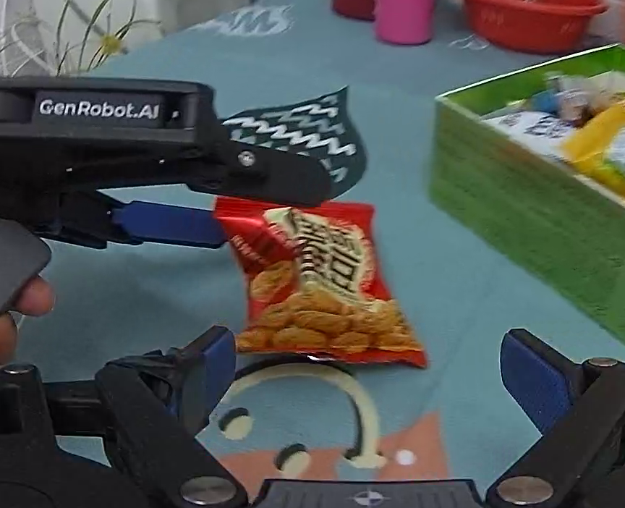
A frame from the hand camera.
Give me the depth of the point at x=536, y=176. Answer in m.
Approx. 0.232m
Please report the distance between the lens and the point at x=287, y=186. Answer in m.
Approx. 0.184m
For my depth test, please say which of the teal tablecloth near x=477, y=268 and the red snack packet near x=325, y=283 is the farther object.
The teal tablecloth
